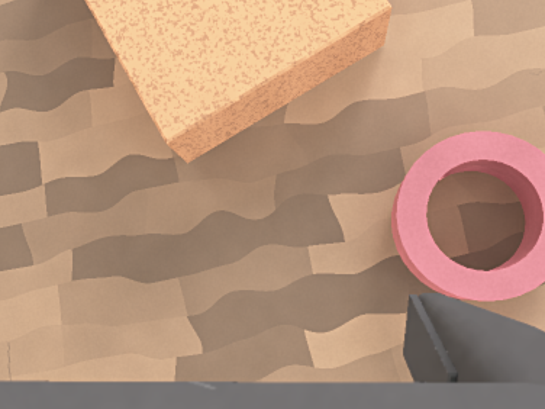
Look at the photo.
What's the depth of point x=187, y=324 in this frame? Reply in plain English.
Looks like 0.226 metres.
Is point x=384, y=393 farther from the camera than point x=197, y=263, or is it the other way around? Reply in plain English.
It's point x=197, y=263.
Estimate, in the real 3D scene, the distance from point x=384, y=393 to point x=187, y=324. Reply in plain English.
I'd say 0.141 metres.
